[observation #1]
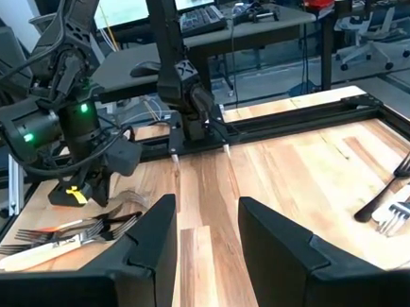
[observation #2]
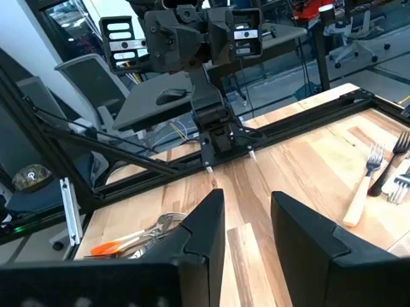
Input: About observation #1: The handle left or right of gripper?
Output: left
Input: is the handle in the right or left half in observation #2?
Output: right
